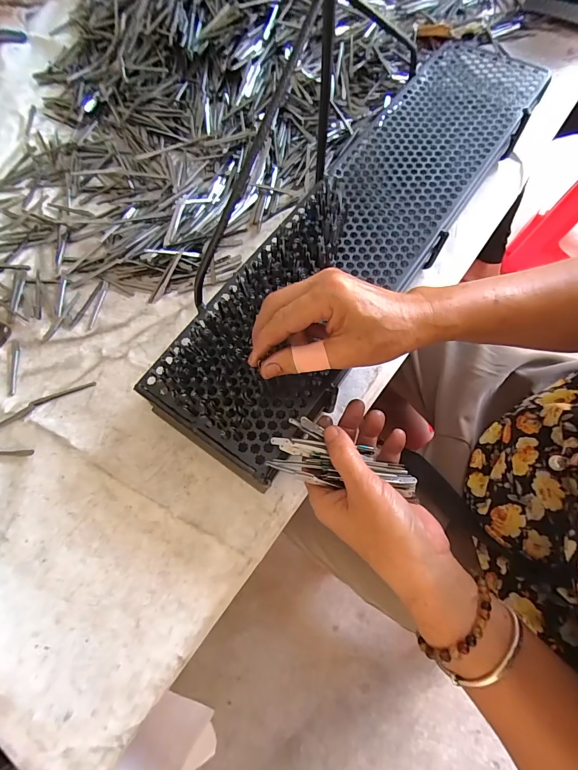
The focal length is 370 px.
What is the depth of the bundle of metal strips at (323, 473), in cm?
29.0
